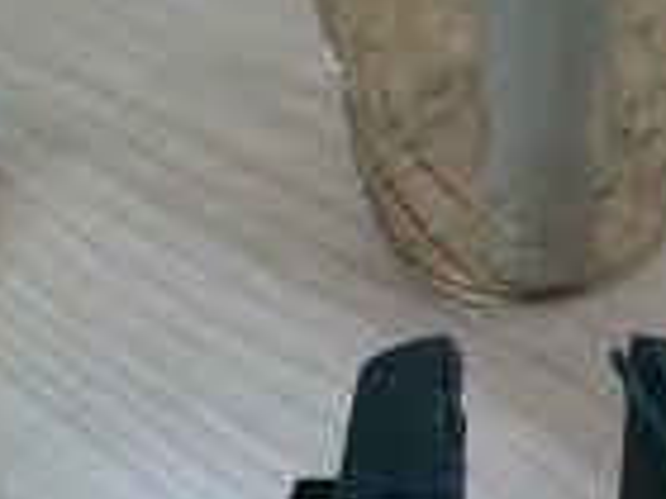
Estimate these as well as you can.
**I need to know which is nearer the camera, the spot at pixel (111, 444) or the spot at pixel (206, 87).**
the spot at pixel (111, 444)

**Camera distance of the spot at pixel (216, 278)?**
roughly 23.6 cm

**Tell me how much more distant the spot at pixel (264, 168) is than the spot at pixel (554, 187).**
roughly 6.2 cm

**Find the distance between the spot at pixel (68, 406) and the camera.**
roughly 21.7 cm

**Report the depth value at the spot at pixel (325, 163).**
roughly 25.8 cm

